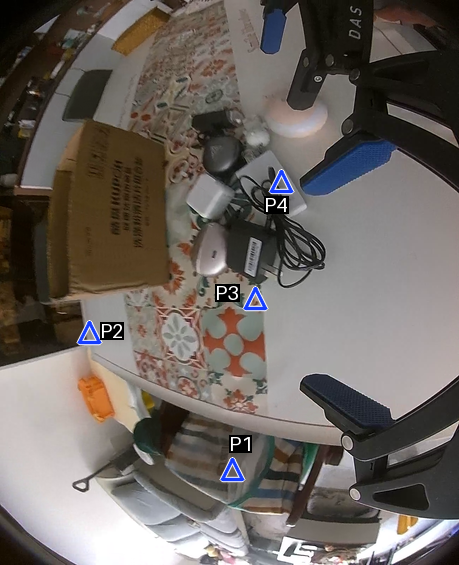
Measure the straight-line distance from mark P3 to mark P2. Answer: 56.6 centimetres
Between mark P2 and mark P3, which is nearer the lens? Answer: mark P3
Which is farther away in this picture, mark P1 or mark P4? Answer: mark P1
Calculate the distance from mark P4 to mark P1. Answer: 41.9 centimetres
